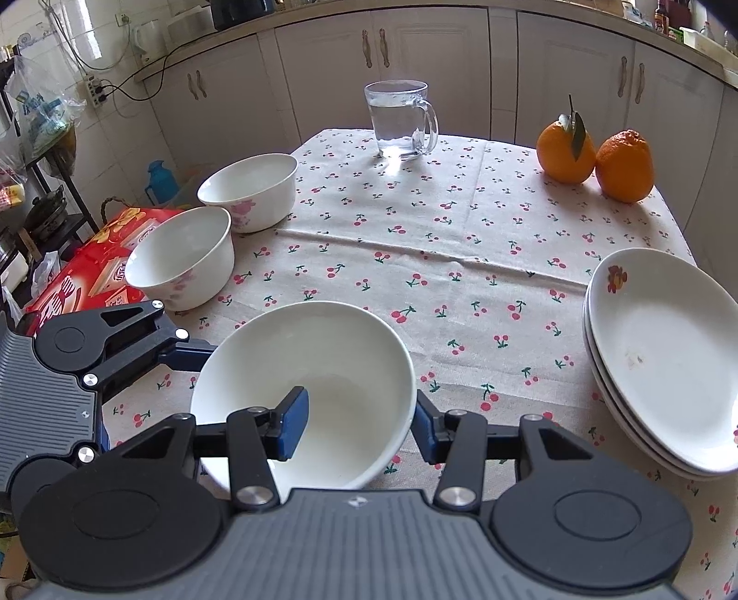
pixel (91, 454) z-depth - 4 inches
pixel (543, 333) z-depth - 9 inches
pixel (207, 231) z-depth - 12 inches
